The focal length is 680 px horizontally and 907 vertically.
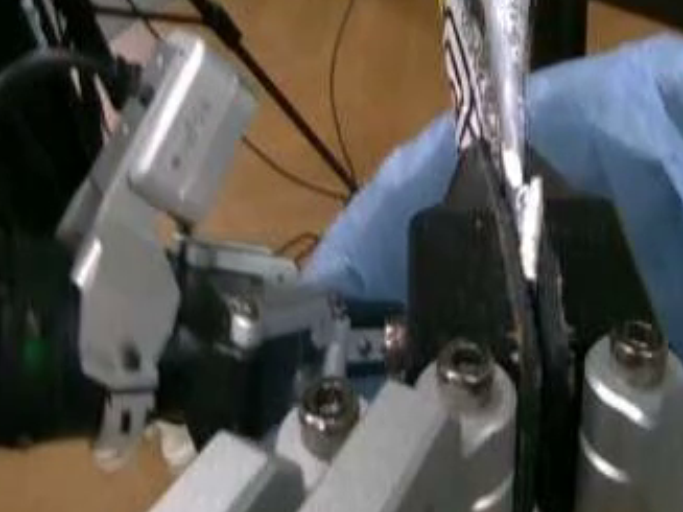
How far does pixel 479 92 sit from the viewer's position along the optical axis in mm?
133

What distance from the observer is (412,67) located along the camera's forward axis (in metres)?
1.798

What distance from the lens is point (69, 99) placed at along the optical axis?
0.880 m

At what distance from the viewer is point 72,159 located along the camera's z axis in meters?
0.889

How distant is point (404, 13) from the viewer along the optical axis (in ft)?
6.511

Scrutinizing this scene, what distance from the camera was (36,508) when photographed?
138.8cm

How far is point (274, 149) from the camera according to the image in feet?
5.944

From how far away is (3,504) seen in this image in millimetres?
1425
